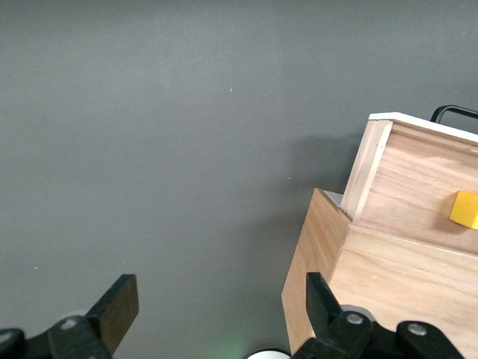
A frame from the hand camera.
**Question:** The drawer near [417, 176] relative to the end effector axis, up/down, as seen from the wrist camera?
**Answer:** up 4.6cm

**Question:** What lateral correction lines the TCP up with the block near [464, 210]?
**Answer:** right 34.0cm

**Question:** What's the left-right separation from the fingertips to the drawer near [417, 176]?
**Answer:** right 28.4cm

